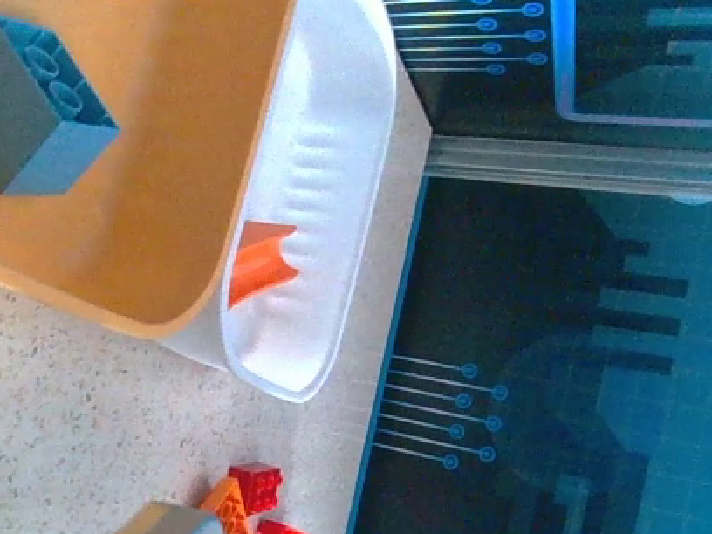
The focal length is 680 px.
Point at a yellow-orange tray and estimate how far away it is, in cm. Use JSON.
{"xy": [159, 208], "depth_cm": 30.0}
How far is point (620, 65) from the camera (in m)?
0.598
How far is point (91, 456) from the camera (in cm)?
33.9
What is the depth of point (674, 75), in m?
0.595
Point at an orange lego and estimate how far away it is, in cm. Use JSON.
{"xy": [264, 264], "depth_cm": 41.0}
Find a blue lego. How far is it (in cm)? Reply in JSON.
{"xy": [39, 103], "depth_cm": 22.8}
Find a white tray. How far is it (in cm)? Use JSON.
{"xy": [341, 175], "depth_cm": 45.9}
